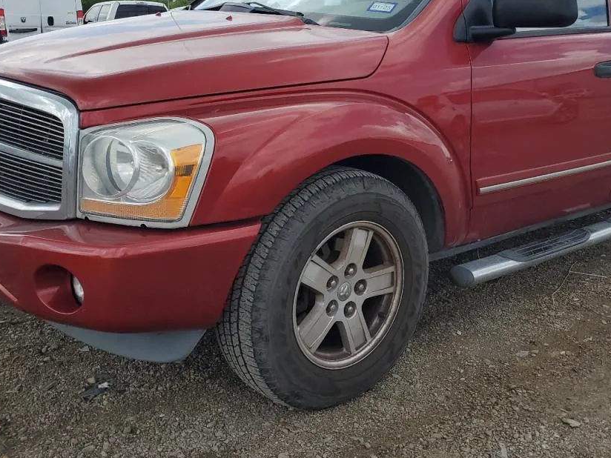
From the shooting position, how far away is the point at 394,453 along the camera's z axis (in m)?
2.32

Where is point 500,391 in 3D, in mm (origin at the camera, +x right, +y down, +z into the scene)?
(736, 615, 2678)

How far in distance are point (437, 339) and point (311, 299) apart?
86 cm

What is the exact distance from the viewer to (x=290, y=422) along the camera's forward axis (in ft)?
8.23

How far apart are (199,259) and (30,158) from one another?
24.1 inches

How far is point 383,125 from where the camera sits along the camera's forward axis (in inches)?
94.8

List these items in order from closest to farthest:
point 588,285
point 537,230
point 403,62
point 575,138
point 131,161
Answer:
point 131,161 < point 403,62 < point 575,138 < point 588,285 < point 537,230

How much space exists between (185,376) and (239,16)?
1.44 metres

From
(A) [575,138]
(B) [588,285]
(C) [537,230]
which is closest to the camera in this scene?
(A) [575,138]

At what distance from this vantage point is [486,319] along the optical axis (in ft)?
10.8

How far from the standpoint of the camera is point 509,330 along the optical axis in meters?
3.20

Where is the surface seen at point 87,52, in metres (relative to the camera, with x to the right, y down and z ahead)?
(-0.69, -0.56, 2.29)

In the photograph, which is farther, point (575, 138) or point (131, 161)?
point (575, 138)

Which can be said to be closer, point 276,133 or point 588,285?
point 276,133

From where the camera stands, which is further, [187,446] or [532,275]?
[532,275]

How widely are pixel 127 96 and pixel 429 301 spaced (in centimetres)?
196

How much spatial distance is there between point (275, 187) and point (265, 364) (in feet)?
1.90

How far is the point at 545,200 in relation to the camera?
10.3ft

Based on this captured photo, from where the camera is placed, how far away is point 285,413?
101 inches

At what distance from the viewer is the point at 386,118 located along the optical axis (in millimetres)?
2426

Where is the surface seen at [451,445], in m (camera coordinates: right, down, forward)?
(0.48, 0.71, 2.36)

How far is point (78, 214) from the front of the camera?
211 cm

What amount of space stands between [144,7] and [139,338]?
15.1 meters
